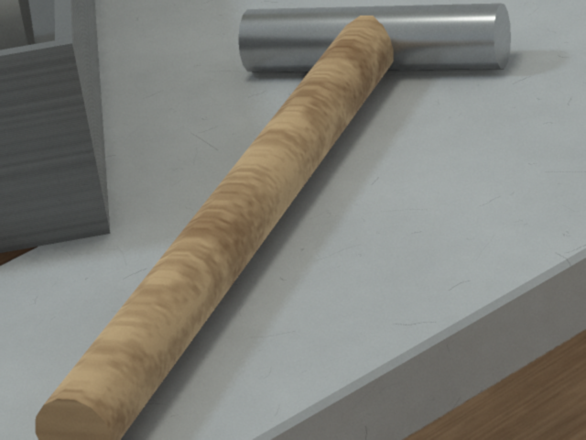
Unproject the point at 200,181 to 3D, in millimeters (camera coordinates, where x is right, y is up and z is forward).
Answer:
(-35, 14, 850)

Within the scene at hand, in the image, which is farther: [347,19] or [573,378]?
[573,378]

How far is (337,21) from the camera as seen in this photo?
3.011 ft

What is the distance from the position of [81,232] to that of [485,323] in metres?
0.170

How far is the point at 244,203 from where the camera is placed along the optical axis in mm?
769

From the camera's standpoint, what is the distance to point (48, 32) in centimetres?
102.1

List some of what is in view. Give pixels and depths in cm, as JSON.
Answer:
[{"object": "hammer", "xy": [261, 186], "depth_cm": 78.2}]

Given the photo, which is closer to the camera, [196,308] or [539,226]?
[196,308]

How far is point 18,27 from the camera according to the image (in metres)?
0.952

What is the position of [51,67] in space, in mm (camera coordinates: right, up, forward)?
(-85, 54, 790)

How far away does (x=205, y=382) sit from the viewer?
0.707 meters

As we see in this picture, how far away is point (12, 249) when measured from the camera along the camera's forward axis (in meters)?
0.817

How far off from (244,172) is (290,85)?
145 mm

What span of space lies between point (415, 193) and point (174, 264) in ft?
0.394

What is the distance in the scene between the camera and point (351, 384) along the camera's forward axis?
2.273 ft

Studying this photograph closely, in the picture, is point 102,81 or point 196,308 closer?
point 196,308

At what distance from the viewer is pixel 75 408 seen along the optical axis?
0.657 m

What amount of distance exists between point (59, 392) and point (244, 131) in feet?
0.815
